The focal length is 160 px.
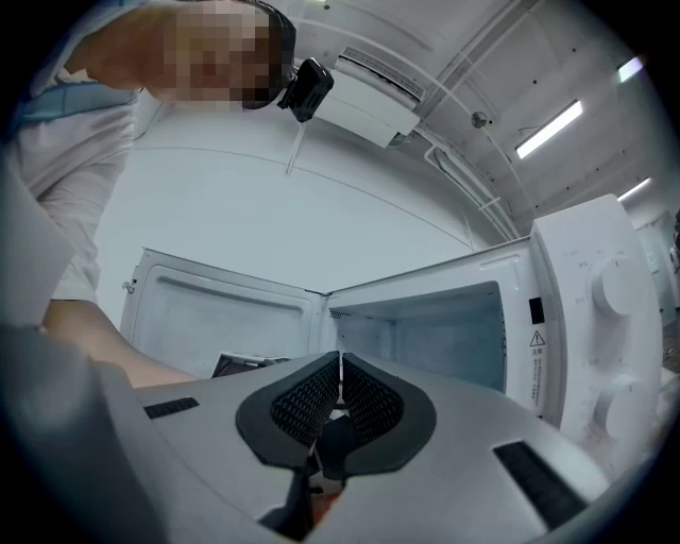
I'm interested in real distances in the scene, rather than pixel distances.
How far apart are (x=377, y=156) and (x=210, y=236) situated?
200.2 cm

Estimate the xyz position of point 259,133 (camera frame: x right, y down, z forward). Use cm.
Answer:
(-76.7, -129.9, 110.2)

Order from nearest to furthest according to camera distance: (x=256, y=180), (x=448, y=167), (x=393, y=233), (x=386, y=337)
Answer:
(x=386, y=337) → (x=256, y=180) → (x=393, y=233) → (x=448, y=167)

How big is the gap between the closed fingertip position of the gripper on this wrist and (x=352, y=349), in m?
0.280

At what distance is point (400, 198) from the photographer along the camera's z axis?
1.615 meters

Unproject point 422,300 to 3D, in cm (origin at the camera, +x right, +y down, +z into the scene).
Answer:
(9.8, 3.3, 18.4)

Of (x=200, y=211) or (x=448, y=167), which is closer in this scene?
(x=200, y=211)

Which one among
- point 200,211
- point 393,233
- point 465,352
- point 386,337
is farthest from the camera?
point 393,233

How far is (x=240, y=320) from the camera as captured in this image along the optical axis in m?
0.225

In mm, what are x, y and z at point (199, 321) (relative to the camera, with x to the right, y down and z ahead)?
(-214, 72, 187)

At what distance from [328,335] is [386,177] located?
188.0 cm

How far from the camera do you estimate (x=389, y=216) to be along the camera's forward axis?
1.427 metres

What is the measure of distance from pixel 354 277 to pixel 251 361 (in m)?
0.937

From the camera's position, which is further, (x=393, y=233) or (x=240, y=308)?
(x=393, y=233)

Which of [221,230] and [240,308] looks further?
[221,230]

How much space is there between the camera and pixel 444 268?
0.163 m

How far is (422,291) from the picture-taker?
0.178 meters

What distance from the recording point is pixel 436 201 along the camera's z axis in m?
2.021

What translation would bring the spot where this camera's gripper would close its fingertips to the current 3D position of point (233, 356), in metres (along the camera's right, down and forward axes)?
(-0.112, 0.037, 0.036)

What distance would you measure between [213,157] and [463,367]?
1779 millimetres

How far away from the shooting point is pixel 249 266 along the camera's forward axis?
31.17 inches

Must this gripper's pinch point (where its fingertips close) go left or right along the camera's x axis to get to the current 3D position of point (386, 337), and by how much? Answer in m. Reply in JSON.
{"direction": "right", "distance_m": 0.132}

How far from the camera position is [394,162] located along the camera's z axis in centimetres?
187.3

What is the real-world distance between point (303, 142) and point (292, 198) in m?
0.782

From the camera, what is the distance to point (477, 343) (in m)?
0.281

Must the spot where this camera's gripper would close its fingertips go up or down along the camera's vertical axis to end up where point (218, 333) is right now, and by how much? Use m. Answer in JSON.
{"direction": "down", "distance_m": 0.038}

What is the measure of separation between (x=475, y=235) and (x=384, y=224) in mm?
2344
